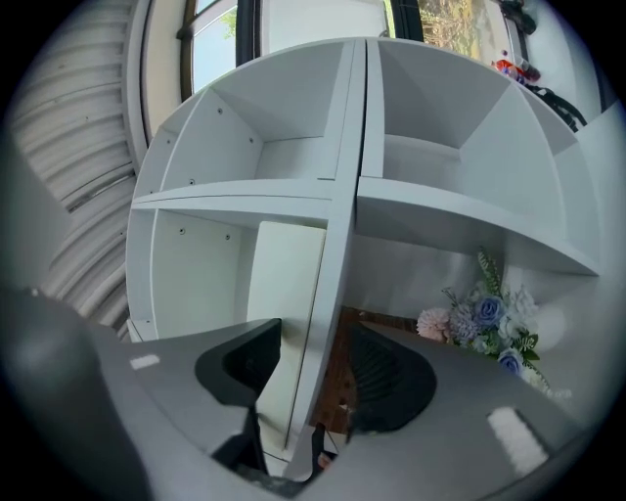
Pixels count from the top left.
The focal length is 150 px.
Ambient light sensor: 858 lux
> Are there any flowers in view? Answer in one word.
Yes
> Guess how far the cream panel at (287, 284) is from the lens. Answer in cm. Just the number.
11
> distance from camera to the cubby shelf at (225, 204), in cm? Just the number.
13
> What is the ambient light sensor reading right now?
The ambient light sensor reads 858 lux.
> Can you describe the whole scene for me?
A dark two-fingered gripper reaches toward white open shelving, seen through a fisheye lens. A pale panel leans in one of the lower compartments, and a bunch of blue, white and pink flowers sits to the right. Behind the shelves are windows, with a ribbed, pale surface off to the left.
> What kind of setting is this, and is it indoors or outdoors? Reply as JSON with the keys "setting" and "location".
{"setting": "a room with white shelving units near a window", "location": "indoors"}
